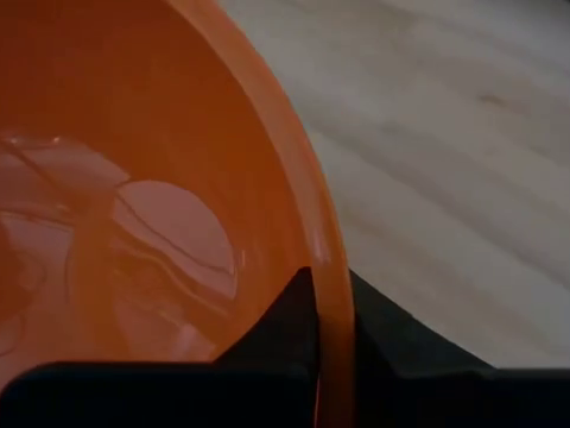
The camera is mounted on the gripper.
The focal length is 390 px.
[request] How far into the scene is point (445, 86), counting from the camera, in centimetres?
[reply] 22.7 centimetres.
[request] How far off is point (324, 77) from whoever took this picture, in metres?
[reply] 0.259 metres.
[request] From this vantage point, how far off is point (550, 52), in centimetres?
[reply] 20.6 centimetres.
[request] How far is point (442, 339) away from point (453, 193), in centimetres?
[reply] 17.2 centimetres.
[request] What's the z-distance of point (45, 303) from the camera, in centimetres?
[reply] 15.0 centimetres.
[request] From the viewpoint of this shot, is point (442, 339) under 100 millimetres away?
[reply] Yes.
